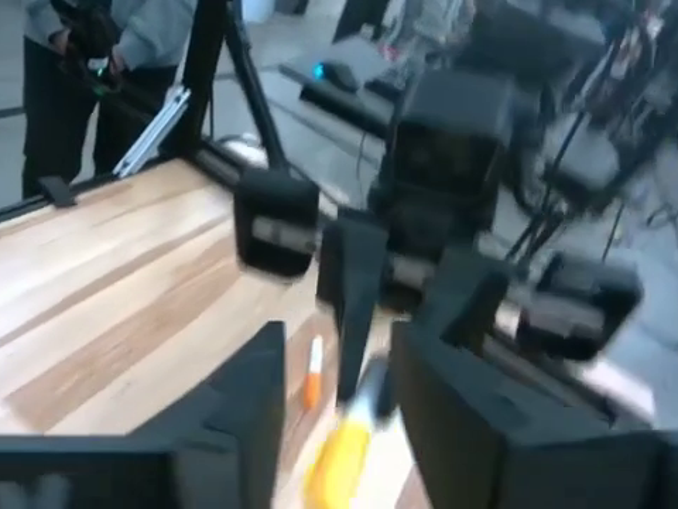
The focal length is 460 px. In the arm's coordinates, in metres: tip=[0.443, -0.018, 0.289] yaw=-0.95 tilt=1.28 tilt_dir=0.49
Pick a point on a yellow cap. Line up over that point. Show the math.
Yellow cap: at (335, 474)
Where the gripper would land: below the image
Gap right in the image ≈ 0.018 m
Gap up in the image ≈ -0.012 m (measured parallel to the ground, though from here the point appears above the landing spot)
Image right, in the arm's axes = (cos(yaw), sin(yaw)) = (cos(-0.95), sin(-0.95)) = (0.582, -0.813)
Image up, in the arm's axes = (-sin(yaw), cos(yaw)) = (0.813, 0.582)
Move = gap right × image right + gap up × image up = 0.018 × (0.582, -0.813) + (-0.012) × (0.813, 0.582) = (0.001, -0.022) m
New position = tip + move = (0.443, -0.018) + (0.001, -0.022) = (0.444, -0.040) m
Distance to move = √(0.001² + (-0.022)²) = 0.022 m
Already lined up (within 0.02 m)? 0.022 ≥ 0.02, so no
